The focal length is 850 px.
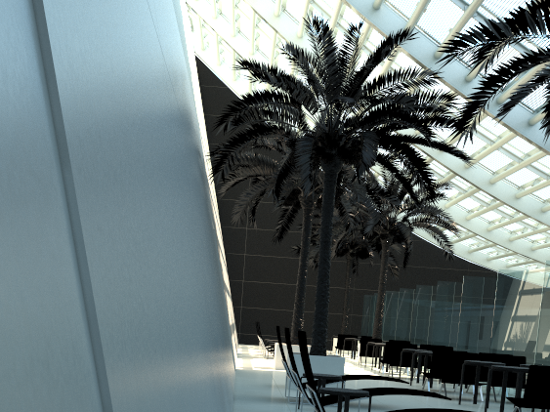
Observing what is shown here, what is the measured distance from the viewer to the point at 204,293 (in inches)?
306

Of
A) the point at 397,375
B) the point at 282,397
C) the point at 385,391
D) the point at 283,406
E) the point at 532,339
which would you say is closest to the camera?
the point at 385,391

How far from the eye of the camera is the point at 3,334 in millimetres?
1097

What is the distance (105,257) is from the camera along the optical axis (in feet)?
6.61

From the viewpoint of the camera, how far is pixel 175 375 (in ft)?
10.9

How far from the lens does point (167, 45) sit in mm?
8370

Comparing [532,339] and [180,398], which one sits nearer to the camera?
[180,398]

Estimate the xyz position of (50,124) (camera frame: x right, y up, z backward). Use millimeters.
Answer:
(-438, 155, -1736)

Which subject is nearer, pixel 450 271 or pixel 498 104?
pixel 498 104

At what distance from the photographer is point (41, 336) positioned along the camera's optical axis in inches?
51.3

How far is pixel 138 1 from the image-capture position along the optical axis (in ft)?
16.3

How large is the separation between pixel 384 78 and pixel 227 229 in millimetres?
24941

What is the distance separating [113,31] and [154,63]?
7.95ft

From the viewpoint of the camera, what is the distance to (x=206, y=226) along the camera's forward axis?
12.6 meters

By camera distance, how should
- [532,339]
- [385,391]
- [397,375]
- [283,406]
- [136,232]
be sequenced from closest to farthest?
1. [136,232]
2. [385,391]
3. [283,406]
4. [532,339]
5. [397,375]

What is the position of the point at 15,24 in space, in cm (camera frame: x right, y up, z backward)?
(-45, 30, -158)

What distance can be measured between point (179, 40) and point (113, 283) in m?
12.0

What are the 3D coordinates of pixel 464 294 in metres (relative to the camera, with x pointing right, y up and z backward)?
(4.68, -2.15, -21.34)

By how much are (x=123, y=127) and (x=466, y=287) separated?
19.3 meters

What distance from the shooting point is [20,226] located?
1.31 meters

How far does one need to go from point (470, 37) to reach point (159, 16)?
4.55m

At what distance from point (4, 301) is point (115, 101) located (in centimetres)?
179

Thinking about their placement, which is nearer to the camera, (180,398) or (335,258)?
(180,398)
